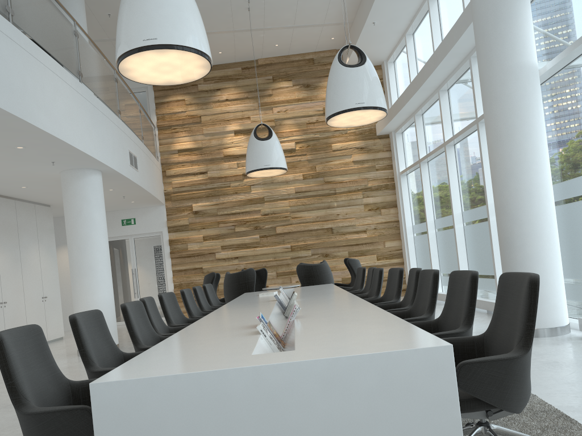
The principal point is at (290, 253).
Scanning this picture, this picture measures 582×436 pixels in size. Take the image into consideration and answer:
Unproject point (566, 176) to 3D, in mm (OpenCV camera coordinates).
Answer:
(3378, -941, 6184)

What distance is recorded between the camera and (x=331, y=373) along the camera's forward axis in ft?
6.77

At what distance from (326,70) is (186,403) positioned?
12.6 m

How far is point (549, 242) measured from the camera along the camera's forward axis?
578 centimetres

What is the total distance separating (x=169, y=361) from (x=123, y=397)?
36cm

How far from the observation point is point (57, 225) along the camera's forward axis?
13659 mm

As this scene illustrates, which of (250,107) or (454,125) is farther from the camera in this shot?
(250,107)

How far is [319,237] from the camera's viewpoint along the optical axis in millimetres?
13331

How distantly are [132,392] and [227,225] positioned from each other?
11460 mm

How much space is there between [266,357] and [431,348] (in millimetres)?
709

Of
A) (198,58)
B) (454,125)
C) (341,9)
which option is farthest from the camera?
(341,9)

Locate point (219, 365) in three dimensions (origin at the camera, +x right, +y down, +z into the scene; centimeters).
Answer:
(-31, 48, 216)

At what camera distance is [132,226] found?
13571 mm

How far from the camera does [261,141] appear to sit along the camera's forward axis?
1022cm

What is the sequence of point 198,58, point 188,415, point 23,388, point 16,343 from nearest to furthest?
1. point 188,415
2. point 23,388
3. point 16,343
4. point 198,58

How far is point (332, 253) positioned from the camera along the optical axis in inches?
525

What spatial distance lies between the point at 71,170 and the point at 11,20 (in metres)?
2.90

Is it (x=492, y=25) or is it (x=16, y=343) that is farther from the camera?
(x=492, y=25)

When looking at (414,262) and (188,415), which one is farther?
(414,262)

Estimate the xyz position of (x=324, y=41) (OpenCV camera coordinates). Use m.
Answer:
(0.85, -5.39, 12.84)

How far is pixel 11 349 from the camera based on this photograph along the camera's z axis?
231cm

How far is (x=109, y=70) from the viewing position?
927cm

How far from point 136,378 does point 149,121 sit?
11.6 meters
